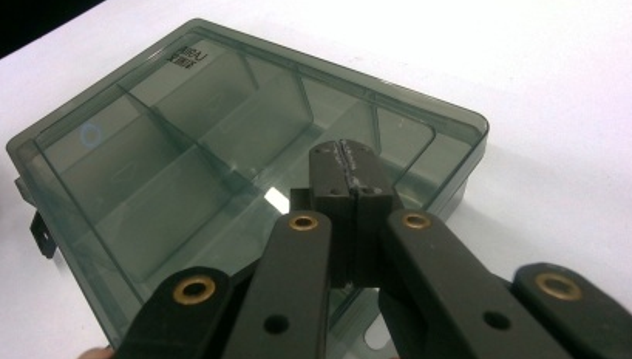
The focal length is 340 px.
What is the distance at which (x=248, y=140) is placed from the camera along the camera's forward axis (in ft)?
0.56

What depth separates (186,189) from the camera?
0.15m

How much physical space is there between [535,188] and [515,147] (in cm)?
2.5

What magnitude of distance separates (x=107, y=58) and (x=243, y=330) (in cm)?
37.4

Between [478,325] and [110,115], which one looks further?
[110,115]

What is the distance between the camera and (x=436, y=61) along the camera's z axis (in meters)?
0.22

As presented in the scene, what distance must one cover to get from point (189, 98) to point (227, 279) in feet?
0.50

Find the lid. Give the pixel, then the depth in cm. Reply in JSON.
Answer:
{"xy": [204, 143], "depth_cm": 15.2}

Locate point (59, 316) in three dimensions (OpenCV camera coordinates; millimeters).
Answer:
(-126, 67, 163)

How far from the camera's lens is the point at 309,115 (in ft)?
0.63

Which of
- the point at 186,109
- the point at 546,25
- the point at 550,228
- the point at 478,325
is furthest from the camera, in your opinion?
the point at 546,25

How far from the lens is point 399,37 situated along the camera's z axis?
0.787 ft

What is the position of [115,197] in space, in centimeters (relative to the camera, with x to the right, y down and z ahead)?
(-10.9, 1.0, 18.0)

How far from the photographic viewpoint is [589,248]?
0.13 metres

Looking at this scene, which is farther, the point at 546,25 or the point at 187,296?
the point at 546,25

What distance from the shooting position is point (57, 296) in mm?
170

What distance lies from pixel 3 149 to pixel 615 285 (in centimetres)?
39.7

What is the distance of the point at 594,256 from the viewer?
12.7 cm
